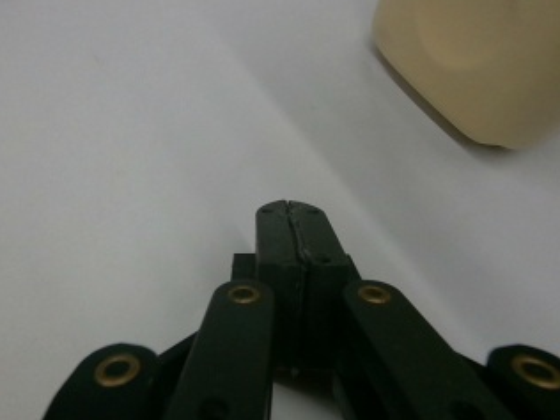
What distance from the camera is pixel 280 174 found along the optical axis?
0.137 meters

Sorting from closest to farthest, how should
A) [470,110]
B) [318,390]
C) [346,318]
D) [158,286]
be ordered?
[346,318] → [318,390] → [158,286] → [470,110]

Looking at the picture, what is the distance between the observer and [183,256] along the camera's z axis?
12.1 cm

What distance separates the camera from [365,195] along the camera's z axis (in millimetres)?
137

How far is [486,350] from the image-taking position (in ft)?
0.385

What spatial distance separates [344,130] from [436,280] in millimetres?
63

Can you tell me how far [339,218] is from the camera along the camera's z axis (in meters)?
0.132

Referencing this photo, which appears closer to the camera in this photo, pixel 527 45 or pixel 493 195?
pixel 527 45

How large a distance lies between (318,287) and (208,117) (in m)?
0.092

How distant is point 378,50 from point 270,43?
0.047 metres

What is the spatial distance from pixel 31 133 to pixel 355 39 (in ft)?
0.452

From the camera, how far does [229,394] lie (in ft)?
0.159

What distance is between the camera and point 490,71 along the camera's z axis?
0.123 metres

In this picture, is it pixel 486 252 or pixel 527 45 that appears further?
pixel 486 252

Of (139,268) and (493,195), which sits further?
(493,195)

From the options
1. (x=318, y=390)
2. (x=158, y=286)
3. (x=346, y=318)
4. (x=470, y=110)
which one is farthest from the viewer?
(x=470, y=110)

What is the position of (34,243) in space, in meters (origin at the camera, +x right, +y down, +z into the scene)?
(-0.079, 0.011, 0.117)

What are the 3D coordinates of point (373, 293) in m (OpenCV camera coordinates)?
(0.017, 0.016, 0.073)

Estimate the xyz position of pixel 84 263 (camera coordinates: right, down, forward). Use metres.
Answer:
(-0.061, 0.017, 0.116)

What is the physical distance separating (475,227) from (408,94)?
0.196 feet

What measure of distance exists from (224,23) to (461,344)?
0.154 metres

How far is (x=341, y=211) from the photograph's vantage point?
0.436ft

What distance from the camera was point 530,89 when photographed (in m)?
0.118
